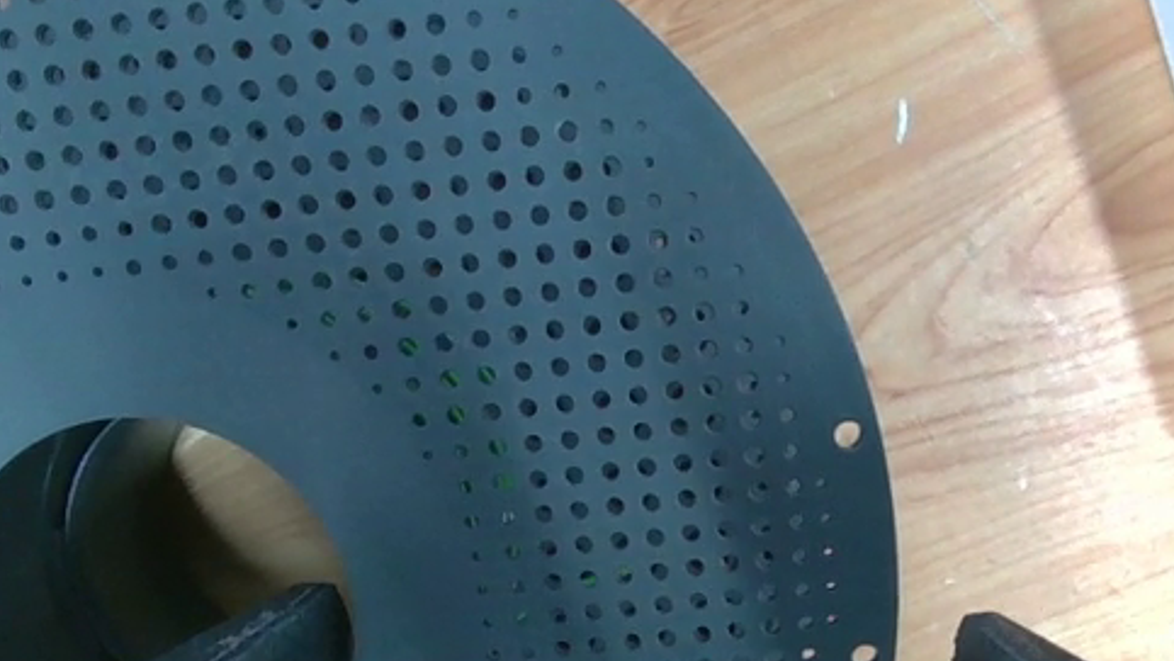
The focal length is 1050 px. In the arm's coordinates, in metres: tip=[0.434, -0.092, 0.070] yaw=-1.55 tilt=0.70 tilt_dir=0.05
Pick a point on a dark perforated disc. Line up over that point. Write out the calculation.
Dark perforated disc: pixel (334, 210)
Where the gripper would land: (648, 619)
Offset right in the image ≈ -0.038 m
Offset up in the image ≈ 0.055 m
Image right, in the arm's axes = (cos(yaw), sin(yaw)) = (cos(-1.55), sin(-1.55)) = (0.021, -1.000)
Image up, in the arm's axes = (-sin(yaw), cos(yaw)) = (1.000, 0.021)
Move = offset right × image right + offset up × image up = -0.038 × (0.021, -1.000) + 0.055 × (1.000, 0.021) = (0.054, 0.039) m
Goal = tip + move = (0.434, -0.092) + (0.054, 0.039) = (0.488, -0.053) m
Distance to move = √(0.054² + 0.039²) = 0.067 m
Lined up before moving (within 0.02 m)? 0.067 ≥ 0.02, so no
